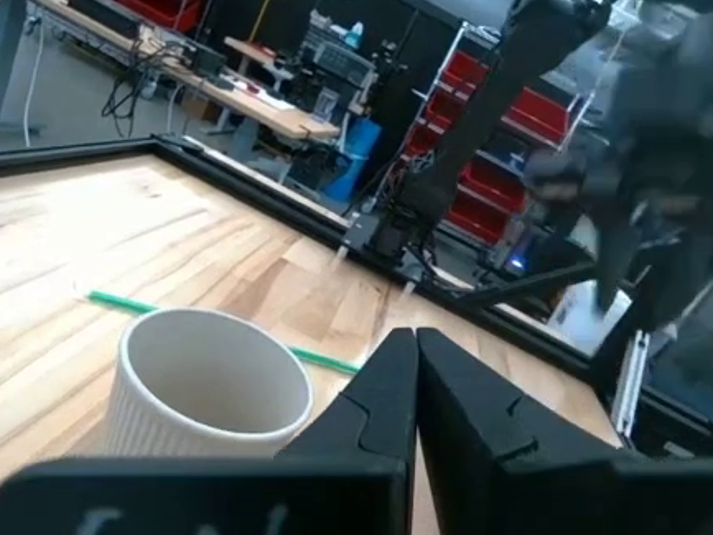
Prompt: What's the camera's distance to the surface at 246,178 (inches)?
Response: 32.2

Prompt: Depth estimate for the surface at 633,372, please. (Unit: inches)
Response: 27.2

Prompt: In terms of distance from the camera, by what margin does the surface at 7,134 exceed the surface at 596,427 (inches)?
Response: 74.2

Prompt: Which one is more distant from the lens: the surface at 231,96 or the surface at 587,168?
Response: surface at 231,96

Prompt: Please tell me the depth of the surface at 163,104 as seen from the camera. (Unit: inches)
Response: 126.1

